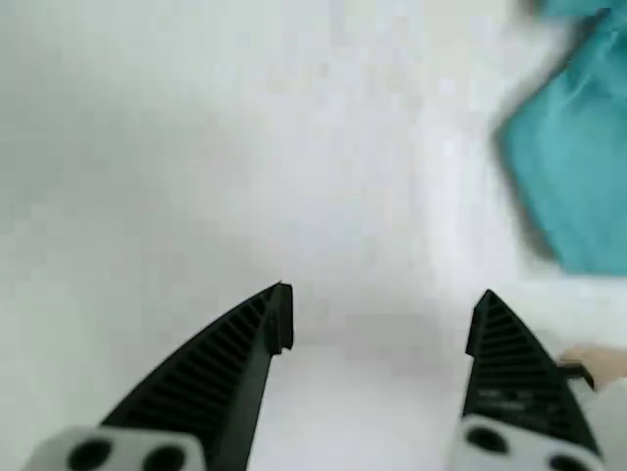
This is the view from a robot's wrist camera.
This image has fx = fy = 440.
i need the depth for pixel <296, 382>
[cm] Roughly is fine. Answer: 27 cm
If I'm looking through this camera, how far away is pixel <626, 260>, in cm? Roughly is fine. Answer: 22 cm
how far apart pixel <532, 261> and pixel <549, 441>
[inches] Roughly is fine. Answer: 7 in
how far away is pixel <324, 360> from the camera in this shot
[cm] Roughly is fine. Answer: 27 cm
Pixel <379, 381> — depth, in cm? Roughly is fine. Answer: 27 cm
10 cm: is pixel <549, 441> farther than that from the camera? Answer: Nope
